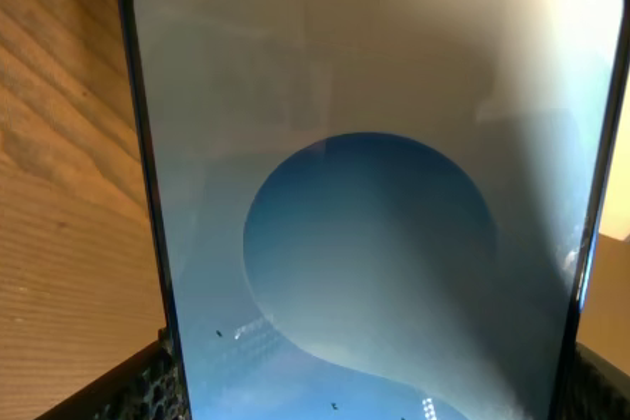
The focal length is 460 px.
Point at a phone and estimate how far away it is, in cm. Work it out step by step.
Pixel: (378, 88)
Opposite edges: (150, 205), (599, 205)
Size in pixels = 599 - 150 = 449 px
True size ≈ 7.3 cm
Depth = focal length * true size / size in pixels = 460 * 7.3 / 449 = 7.5 cm
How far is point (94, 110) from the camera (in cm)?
22.6
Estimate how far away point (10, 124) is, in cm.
19.5
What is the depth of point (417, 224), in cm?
7.6
